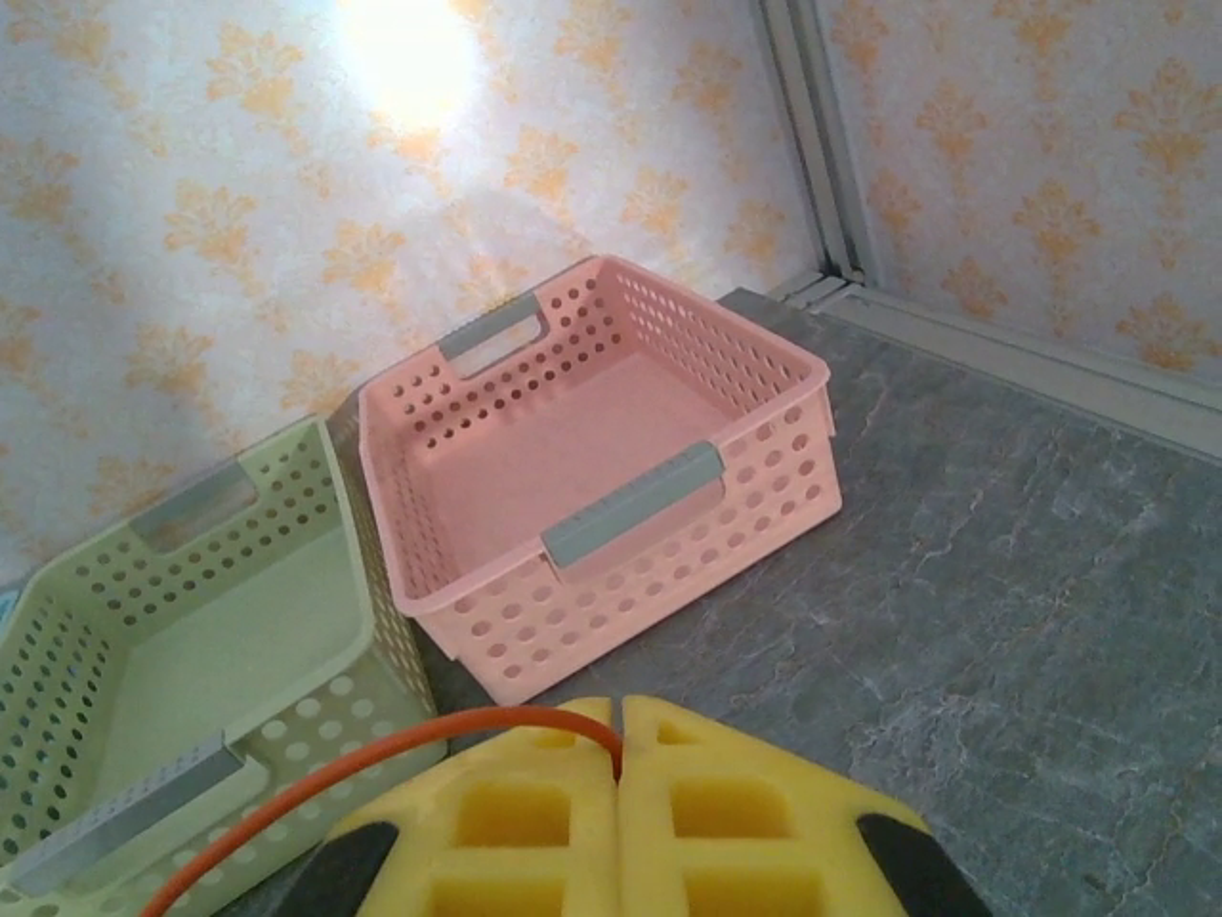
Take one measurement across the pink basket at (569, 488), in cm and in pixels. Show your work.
Physical size ≈ 20.7 cm
Opposite edges: (390, 575), (781, 340)
Size in pixels = √((781 − 390)² + (575 − 340)²) = 456 px
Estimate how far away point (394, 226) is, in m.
0.513
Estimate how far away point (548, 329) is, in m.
0.561
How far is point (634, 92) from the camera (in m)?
0.540
